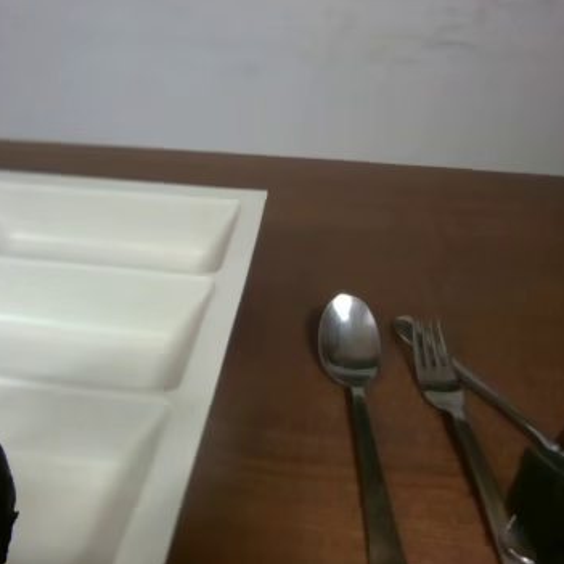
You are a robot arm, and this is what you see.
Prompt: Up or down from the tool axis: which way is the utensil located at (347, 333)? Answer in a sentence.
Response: For pointing at the utensil located at (347, 333), the required vertical shift in the tool frame is down.

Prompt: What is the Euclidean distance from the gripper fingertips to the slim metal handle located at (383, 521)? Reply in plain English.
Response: Straight-line range from the fingertips to the slim metal handle located at (383, 521): 190 mm.

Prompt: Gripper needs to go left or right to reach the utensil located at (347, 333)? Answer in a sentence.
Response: Relative to the end effector, the utensil located at (347, 333) falls on the right.

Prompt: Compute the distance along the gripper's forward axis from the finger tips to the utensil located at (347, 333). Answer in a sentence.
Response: The forward distance from the fingertips along the approach axis to the utensil located at (347, 333) is 218 mm.

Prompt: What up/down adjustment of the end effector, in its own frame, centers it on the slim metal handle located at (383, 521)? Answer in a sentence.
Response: For the arm to point straight at the slim metal handle located at (383, 521), its up/down shift in the gripper frame is 142 mm down.

